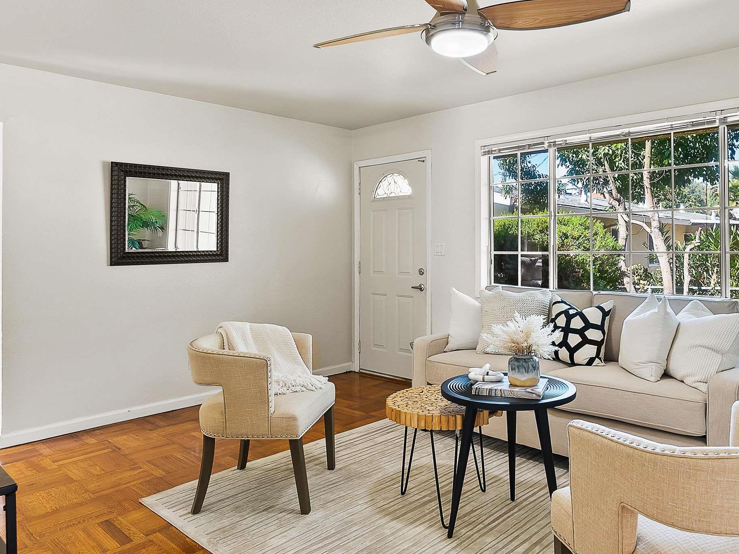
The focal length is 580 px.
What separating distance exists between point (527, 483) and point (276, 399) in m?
1.35

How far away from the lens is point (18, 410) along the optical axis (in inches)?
158

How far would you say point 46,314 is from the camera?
4074 millimetres

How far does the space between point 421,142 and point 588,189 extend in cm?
164

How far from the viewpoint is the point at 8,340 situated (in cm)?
393

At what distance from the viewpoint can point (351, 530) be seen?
2.57 m

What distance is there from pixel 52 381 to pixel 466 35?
11.6 feet

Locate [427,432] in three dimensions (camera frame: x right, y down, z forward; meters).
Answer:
(0.42, 1.06, 4.01)

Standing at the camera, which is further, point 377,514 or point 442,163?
point 442,163

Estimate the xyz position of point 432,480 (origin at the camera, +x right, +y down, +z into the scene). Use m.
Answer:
(0.34, 1.06, 3.07)

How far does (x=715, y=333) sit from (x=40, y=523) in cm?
330

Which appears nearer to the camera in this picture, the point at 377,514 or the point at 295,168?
the point at 377,514

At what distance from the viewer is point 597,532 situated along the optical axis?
1.47 metres

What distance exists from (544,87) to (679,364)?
2.22 metres

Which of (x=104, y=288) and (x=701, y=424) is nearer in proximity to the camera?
(x=701, y=424)

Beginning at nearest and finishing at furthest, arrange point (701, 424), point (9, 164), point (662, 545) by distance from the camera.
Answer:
1. point (662, 545)
2. point (701, 424)
3. point (9, 164)

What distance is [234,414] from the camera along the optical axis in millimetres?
2757

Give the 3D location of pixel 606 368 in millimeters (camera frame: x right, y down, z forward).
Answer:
(1373, 522, 3210)

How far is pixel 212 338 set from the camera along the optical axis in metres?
3.07

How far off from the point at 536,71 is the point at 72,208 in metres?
3.26

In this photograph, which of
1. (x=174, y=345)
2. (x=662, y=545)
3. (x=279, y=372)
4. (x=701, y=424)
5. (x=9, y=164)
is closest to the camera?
(x=662, y=545)

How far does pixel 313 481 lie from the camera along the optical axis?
311 centimetres

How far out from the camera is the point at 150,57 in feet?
11.7
